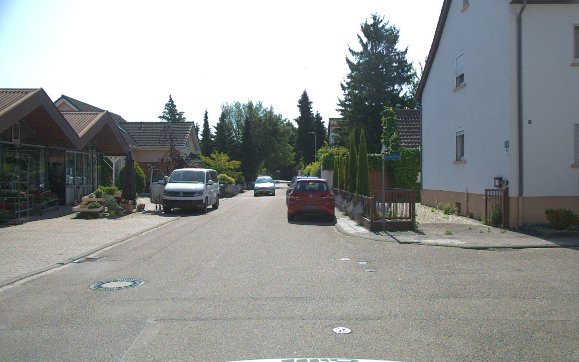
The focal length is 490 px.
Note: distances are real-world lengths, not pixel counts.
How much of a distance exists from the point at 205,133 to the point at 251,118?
26.0 ft

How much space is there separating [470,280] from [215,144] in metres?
53.6

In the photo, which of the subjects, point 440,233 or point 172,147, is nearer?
point 440,233

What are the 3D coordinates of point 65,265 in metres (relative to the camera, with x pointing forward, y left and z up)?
(9.50, 4.45, -1.62)

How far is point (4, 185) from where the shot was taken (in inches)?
709

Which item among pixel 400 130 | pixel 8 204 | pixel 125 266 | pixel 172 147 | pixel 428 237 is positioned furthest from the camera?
pixel 172 147

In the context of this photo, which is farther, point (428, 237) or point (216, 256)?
point (428, 237)

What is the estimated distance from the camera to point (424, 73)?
22.7 m

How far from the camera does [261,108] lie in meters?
65.9

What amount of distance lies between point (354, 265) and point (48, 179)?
58.4ft

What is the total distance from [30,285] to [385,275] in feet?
18.3

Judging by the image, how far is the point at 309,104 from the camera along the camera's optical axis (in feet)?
228

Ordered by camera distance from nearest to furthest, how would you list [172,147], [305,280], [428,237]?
[305,280] < [428,237] < [172,147]

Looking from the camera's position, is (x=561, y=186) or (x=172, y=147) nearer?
(x=561, y=186)

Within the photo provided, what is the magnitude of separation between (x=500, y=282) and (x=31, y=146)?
19541 millimetres

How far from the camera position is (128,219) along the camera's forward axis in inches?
746

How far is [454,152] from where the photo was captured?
1920 centimetres

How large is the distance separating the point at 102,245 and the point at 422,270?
307 inches

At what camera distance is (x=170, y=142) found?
4430 cm

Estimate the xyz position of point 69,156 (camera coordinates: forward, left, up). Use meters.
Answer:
(27.65, 12.74, 1.17)

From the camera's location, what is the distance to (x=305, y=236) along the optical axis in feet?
42.6

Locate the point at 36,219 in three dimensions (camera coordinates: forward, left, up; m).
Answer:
(18.89, 9.99, -1.53)

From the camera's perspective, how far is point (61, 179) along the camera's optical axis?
23.9 m
